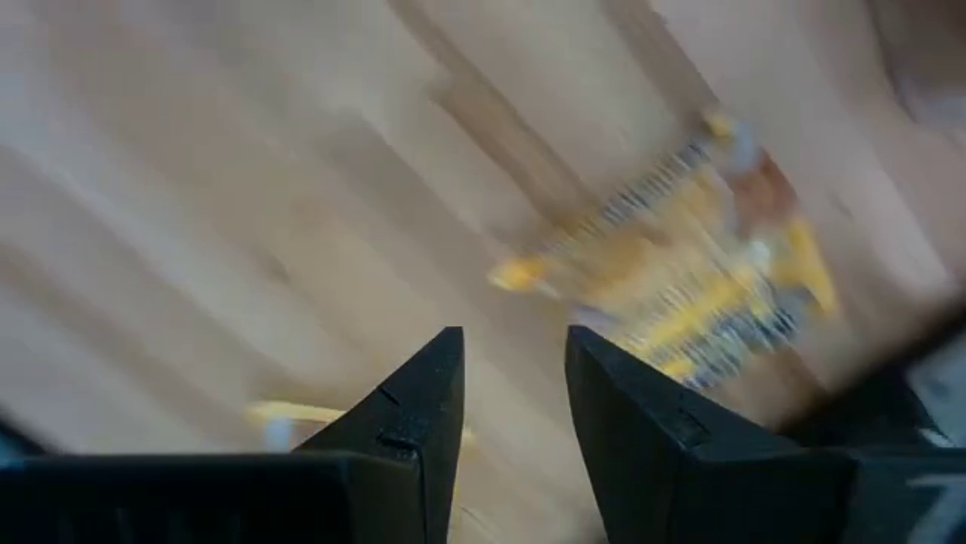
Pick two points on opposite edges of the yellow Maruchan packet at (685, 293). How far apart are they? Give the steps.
Real size: about 10.7 cm
Opposite edges: (613, 194), (739, 367)
Apparent size = sqrt((739 - 613)^2 + (367 - 194)^2) = 214 px
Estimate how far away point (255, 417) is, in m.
0.29
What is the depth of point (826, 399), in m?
0.29
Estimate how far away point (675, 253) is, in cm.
22.1
